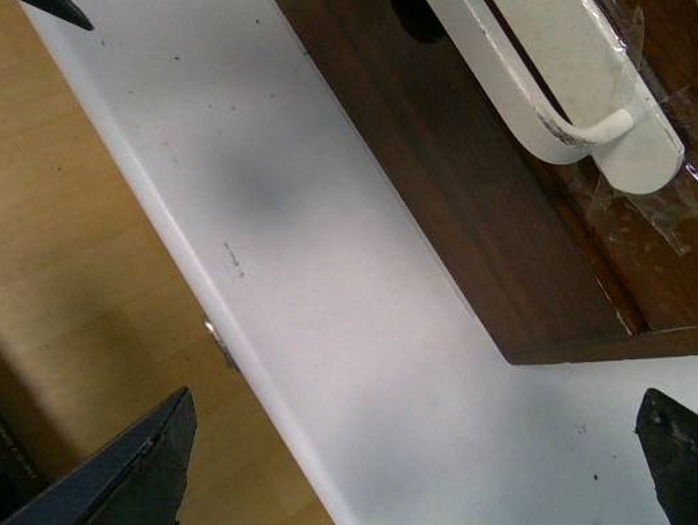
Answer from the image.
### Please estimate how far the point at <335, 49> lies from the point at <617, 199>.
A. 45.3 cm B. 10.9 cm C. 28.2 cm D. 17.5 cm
D

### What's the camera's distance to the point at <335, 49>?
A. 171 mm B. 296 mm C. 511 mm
B

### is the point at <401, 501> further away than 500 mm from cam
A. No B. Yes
A

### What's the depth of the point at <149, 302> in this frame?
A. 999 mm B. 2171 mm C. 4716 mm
A

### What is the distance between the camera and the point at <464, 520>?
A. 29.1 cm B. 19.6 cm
A

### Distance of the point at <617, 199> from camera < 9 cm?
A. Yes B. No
B

